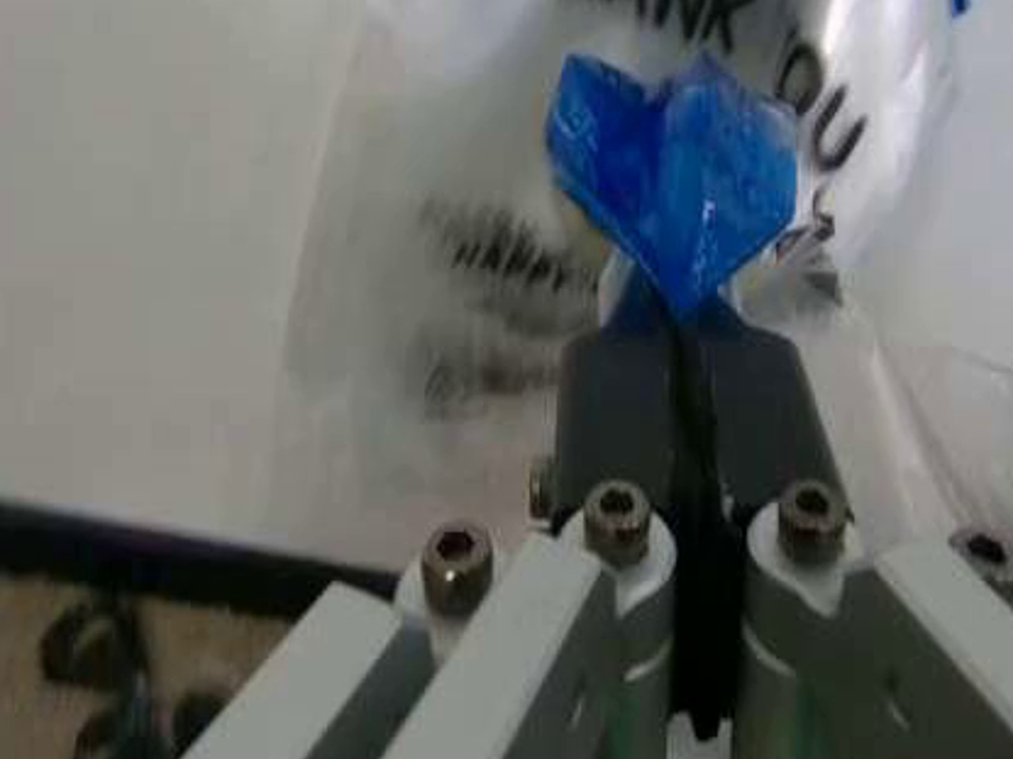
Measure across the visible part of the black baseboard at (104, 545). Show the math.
Actual size ≈ 4.0 cm
Opposite edges: (97, 586), (108, 523)
Size in pixels = sqrt((108 - 97)^2 + (586 - 523)^2) = 64 px
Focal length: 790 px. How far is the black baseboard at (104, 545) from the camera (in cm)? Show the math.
Distance from the camera = focal length * actual size / size in pixels = 790 * 4.0 / 64 = 49.4 cm
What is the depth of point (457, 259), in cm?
43.4
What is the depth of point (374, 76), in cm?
37.2
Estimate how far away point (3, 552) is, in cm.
50.8
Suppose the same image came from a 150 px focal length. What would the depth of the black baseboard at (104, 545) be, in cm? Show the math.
Distance from the camera = focal length * actual size / size in pixels = 150 * 4.0 / 64 = 9.4 cm
